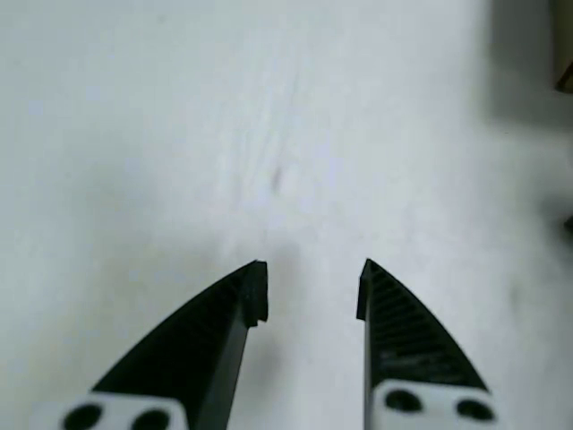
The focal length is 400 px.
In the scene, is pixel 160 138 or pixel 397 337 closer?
pixel 397 337

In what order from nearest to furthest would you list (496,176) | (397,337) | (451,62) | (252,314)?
(397,337), (252,314), (496,176), (451,62)

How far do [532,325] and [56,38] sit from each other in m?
0.294

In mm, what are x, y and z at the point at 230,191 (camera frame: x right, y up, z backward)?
(-27, 11, -192)

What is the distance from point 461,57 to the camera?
0.205 meters

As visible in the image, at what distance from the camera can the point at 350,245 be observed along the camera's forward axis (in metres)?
0.174

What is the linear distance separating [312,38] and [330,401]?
18.1 centimetres

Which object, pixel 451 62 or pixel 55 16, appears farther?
pixel 55 16

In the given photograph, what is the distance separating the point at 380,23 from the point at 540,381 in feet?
0.606

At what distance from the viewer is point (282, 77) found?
0.215 meters

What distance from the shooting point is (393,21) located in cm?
22.0

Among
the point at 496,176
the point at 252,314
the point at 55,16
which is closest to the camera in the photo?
the point at 252,314

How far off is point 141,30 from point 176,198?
11.8 centimetres

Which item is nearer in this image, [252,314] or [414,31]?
[252,314]

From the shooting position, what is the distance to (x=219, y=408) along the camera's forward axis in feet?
0.292

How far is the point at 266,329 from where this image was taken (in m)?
0.165

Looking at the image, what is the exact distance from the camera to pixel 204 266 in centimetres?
17.9

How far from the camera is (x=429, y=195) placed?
0.179 metres

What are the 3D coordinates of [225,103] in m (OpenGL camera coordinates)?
(-0.032, 0.059, -0.213)

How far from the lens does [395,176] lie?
0.605 ft

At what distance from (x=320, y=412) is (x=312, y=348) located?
2.3 cm

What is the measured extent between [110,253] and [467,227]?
0.159 meters

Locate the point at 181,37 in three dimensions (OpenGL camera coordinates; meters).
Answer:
(-0.061, 0.103, -0.236)
